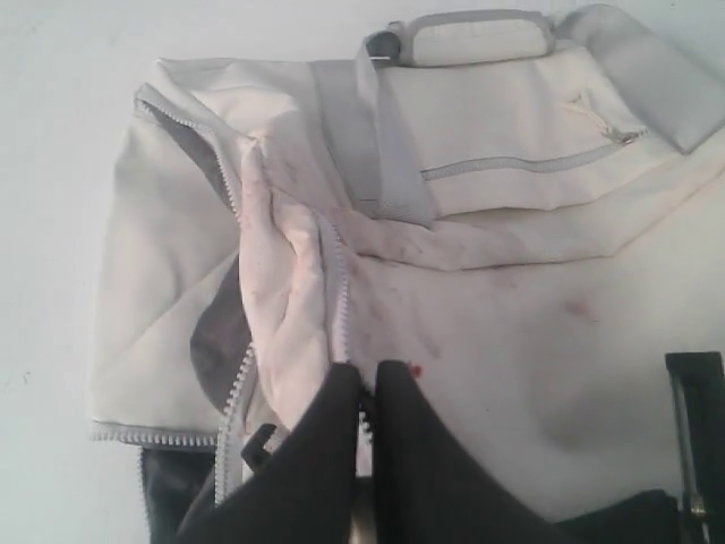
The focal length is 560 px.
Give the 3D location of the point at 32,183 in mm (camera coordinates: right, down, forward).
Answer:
(-232, -45, 398)

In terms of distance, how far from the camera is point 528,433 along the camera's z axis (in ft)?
1.059

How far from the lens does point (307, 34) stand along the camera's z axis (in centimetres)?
47.0

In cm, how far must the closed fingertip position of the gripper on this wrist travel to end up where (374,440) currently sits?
1.5

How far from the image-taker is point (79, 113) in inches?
16.55

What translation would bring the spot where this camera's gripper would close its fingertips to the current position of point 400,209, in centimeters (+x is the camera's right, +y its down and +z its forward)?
(2.3, -5.6, 22.7)

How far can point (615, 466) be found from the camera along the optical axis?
322 millimetres

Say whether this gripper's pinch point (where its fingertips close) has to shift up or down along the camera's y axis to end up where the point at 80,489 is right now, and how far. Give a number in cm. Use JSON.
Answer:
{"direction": "down", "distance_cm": 11.1}

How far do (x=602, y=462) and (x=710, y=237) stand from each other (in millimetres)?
172

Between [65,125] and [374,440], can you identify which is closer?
[374,440]

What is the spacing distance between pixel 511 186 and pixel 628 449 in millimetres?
171

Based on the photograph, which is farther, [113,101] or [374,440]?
[113,101]

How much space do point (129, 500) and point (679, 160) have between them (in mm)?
414

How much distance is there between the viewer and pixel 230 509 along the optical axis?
0.064m

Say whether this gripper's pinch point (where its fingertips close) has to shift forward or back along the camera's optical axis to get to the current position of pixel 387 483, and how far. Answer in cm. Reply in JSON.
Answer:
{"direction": "back", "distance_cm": 3.4}

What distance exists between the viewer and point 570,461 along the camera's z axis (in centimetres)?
32.0

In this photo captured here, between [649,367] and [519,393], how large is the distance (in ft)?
0.280

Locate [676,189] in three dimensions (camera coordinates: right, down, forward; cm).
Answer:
(21.3, -3.8, 37.9)

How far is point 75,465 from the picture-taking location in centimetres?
33.7

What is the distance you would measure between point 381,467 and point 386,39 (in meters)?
0.369

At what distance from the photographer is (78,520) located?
327 mm

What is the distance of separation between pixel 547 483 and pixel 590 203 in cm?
18.0

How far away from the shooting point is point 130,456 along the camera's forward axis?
341 millimetres

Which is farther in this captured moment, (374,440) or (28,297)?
(28,297)

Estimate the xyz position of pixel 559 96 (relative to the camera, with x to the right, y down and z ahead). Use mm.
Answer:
(141, -107, 399)
